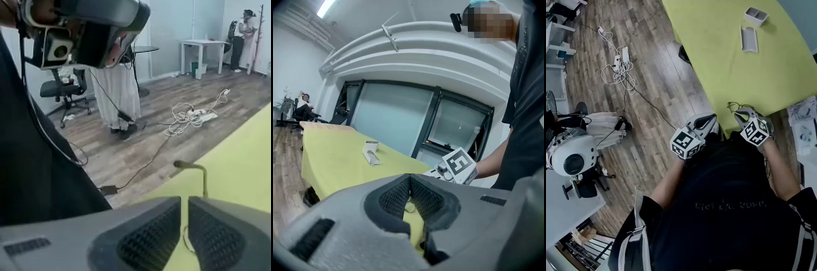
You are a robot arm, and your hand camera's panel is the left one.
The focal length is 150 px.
What's nearer the camera in this picture, the spot at pixel [177, 101] or the spot at pixel [143, 207]?
Options: the spot at pixel [177, 101] | the spot at pixel [143, 207]
-> the spot at pixel [143, 207]
Calculate the distance from the spot at pixel [61, 82] to the spot at pixel [238, 166].
Options: 206 cm | 356 cm
-> 206 cm
depth from camera for the spot at pixel [238, 166]
Options: 24 cm | 3 cm | 11 cm | 6 cm
-> 24 cm
I need to know which of the spot at pixel [61, 82] and the spot at pixel [240, 155] is farther from the camera.
Options: the spot at pixel [61, 82] | the spot at pixel [240, 155]
-> the spot at pixel [61, 82]
